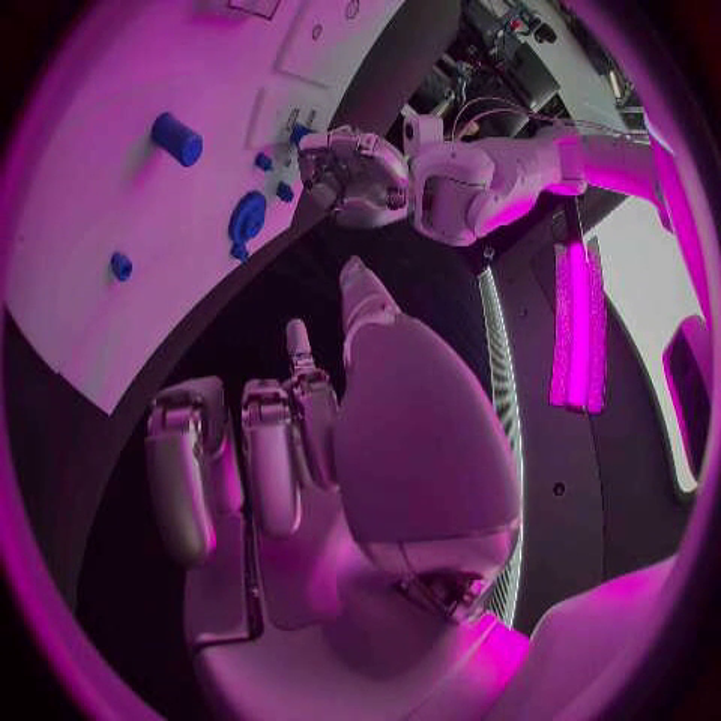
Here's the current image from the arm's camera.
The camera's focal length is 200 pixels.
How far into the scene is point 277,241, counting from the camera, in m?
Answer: 0.380 m
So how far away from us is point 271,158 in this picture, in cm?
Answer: 18.5 cm
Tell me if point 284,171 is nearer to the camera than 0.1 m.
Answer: no
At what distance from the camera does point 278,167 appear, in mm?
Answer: 210 mm
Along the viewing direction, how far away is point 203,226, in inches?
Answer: 6.2 in
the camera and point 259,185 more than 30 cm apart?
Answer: no
